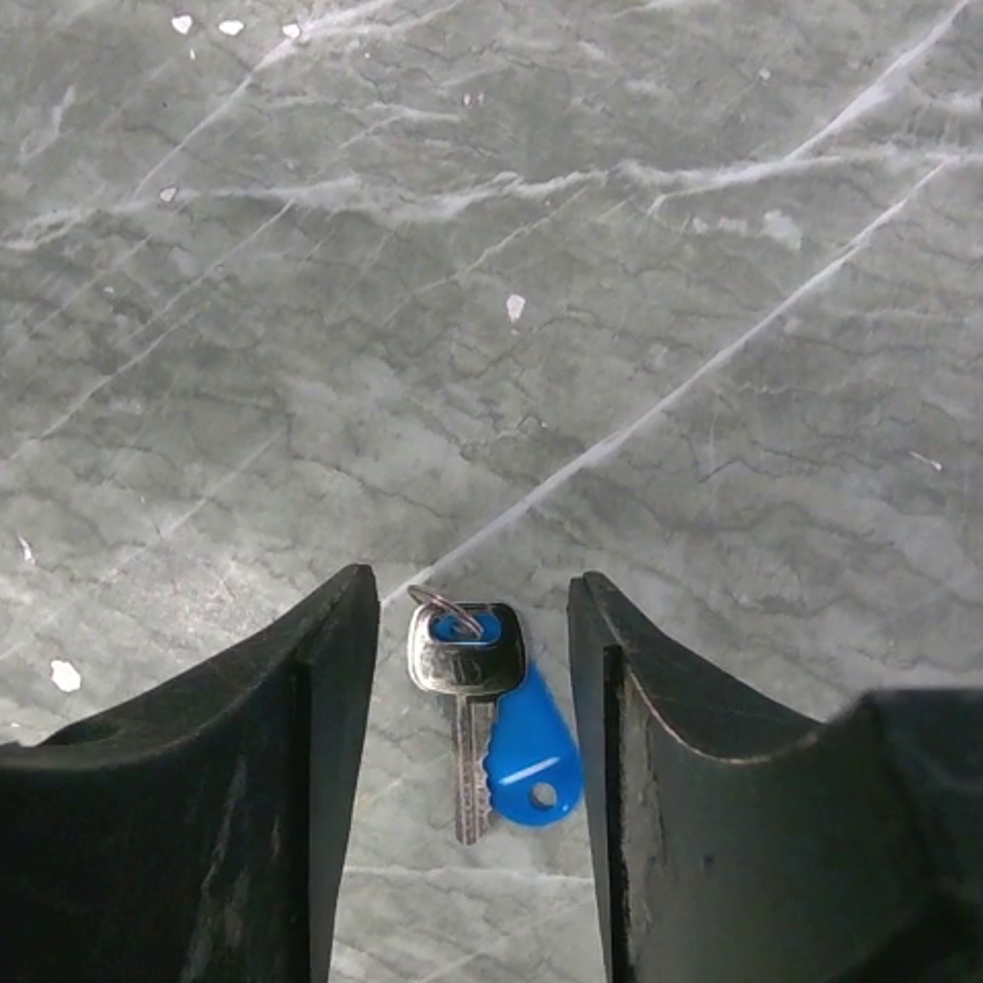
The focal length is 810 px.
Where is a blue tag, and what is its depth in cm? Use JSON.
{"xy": [532, 764], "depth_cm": 16.8}
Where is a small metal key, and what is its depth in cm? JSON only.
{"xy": [462, 647], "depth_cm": 16.7}
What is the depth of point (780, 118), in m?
0.156
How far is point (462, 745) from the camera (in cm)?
17.1
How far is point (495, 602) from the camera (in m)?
0.169
